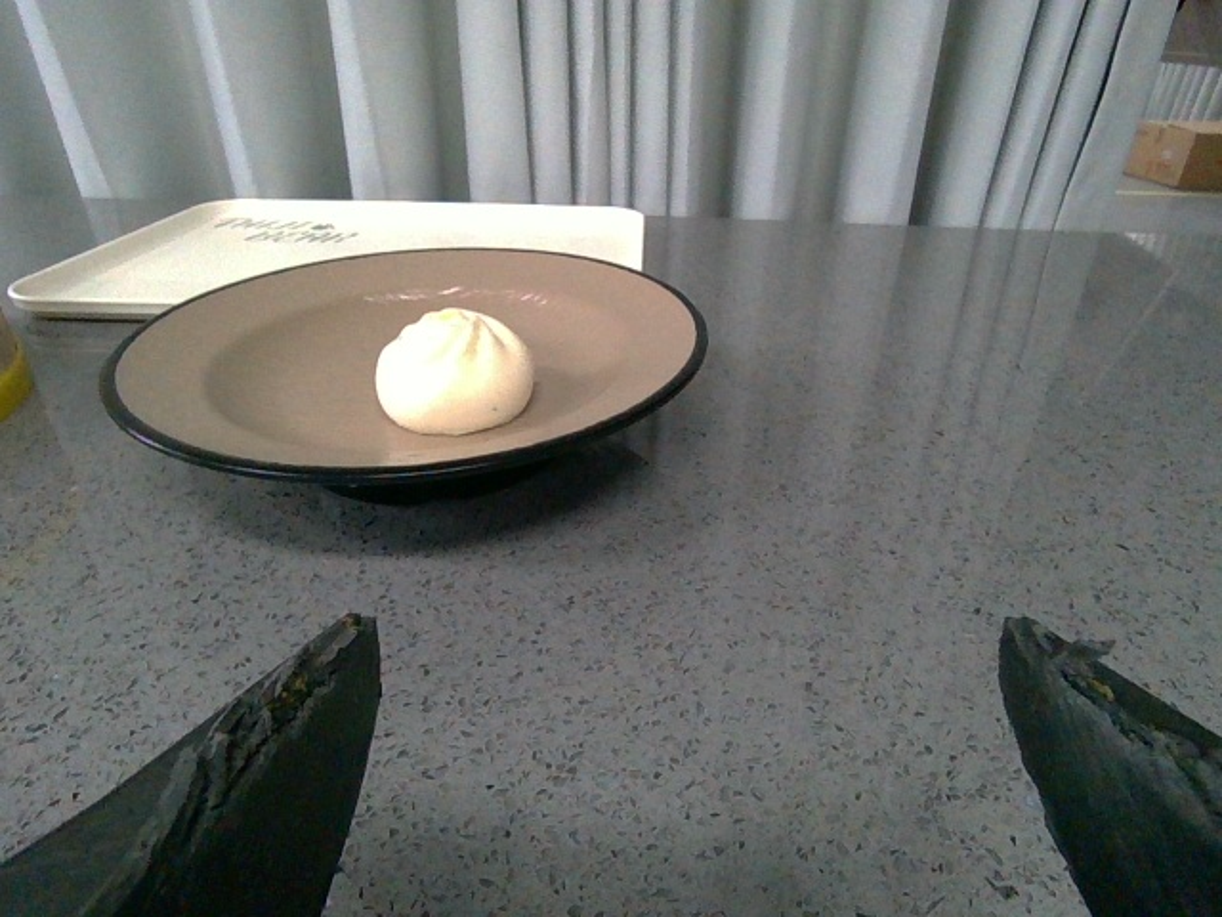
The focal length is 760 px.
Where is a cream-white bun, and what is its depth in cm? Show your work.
Position in the image: (455, 373)
Edge pixels: (377, 371), (533, 371)
Size in pixels = 533 - 377 = 156 px
Physical size: about 5.8 cm
Distance = focal length * physical size / size in pixels = 760 * 5.8 / 156 = 28.3 cm
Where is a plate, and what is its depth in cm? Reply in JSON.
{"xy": [249, 381], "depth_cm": 31.3}
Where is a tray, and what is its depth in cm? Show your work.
Position in the image: (218, 243)
Edge pixels: (33, 274), (639, 213)
Size in pixels = sqrt((639 - 33)^2 + (274 - 213)^2) = 609 px
Physical size: about 44.1 cm
Distance = focal length * physical size / size in pixels = 760 * 44.1 / 609 = 55.0 cm
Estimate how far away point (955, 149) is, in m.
0.647
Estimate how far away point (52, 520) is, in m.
0.267
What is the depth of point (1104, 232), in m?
0.631
